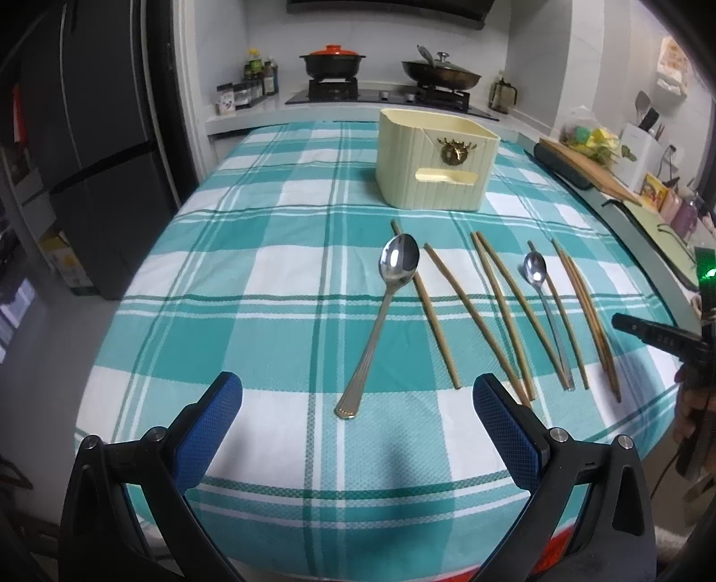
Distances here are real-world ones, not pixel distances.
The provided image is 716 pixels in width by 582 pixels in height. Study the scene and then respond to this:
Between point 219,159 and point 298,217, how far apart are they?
2.135ft

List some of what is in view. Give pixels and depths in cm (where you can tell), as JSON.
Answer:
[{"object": "small spoon", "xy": [543, 304], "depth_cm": 26.3}, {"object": "cream utensil box", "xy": [435, 162], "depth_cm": 31.9}, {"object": "fridge", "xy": [90, 148]}, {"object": "wok", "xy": [440, 75], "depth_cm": 70.8}, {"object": "checked tablecloth", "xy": [278, 276], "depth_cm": 28.0}, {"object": "large spoon", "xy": [381, 322], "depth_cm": 24.3}]

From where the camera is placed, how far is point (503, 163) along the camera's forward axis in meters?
0.568

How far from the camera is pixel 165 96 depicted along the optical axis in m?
0.494

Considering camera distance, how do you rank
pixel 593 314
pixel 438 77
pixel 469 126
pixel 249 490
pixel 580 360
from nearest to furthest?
pixel 249 490, pixel 580 360, pixel 593 314, pixel 469 126, pixel 438 77

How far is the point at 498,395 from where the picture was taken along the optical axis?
8.6 cm

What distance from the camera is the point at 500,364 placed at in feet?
0.704

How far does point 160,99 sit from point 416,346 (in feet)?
3.007

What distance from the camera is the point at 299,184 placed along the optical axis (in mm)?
420

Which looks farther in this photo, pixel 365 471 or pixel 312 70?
pixel 312 70

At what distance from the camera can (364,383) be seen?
0.671ft

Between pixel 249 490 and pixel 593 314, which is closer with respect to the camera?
pixel 249 490

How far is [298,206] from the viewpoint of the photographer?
37.2 centimetres

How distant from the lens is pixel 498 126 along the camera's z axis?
2.252 ft

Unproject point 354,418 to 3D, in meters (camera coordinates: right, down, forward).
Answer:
(-0.001, 0.088, 0.186)

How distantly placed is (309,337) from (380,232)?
6.65 inches

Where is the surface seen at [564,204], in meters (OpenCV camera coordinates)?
(0.457, -0.200, 0.451)

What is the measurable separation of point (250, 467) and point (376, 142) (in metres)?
0.650
